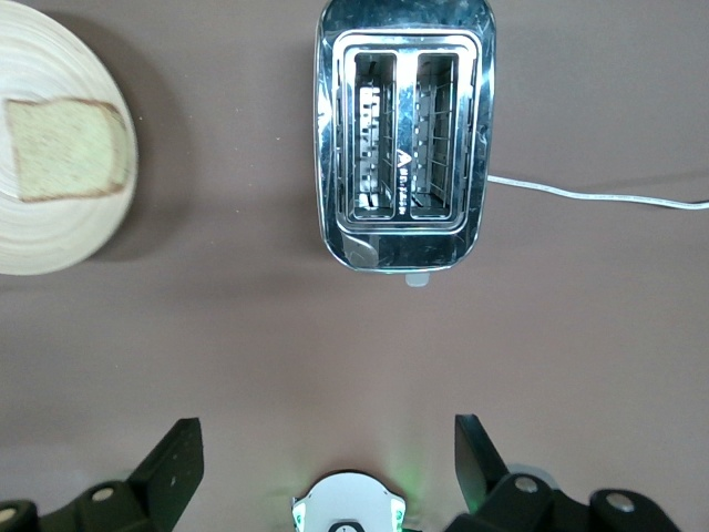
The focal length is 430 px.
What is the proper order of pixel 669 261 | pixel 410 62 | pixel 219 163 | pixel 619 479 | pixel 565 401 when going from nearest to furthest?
pixel 410 62
pixel 219 163
pixel 669 261
pixel 565 401
pixel 619 479

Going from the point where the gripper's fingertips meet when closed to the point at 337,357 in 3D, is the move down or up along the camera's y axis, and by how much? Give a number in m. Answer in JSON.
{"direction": "down", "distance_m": 0.073}

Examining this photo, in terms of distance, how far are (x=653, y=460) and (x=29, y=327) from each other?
3.255 feet

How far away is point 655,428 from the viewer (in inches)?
26.78

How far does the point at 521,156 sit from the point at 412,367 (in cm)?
33.2

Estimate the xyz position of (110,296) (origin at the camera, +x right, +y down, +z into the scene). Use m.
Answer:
(-0.349, 0.041, 0.602)

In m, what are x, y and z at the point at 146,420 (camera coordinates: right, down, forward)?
(-0.327, 0.238, 0.662)

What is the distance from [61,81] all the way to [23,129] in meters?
0.08

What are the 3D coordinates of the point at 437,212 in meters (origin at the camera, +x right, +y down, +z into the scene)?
(0.076, -0.053, 0.408)

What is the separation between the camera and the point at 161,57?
20.15 inches

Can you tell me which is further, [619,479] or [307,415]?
[619,479]

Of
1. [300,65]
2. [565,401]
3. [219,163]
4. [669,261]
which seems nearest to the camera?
[300,65]

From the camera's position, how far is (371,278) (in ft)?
1.96

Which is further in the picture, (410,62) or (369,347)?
(369,347)

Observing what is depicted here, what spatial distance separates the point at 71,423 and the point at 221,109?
0.54 m

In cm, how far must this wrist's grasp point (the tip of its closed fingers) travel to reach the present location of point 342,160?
26.5

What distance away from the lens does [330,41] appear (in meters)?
0.35

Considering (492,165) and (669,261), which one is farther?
(669,261)

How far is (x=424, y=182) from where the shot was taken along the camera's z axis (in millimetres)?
449

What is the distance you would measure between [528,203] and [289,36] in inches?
14.47

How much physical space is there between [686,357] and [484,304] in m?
0.33

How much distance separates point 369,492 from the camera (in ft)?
2.23

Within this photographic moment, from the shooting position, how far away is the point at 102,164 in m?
0.53

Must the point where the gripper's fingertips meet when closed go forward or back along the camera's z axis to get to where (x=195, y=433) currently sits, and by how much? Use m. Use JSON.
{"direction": "back", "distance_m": 0.019}

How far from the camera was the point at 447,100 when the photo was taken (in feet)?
1.25

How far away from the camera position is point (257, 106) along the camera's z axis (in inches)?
20.82

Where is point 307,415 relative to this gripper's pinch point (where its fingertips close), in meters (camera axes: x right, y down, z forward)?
(-0.066, 0.169, 0.500)
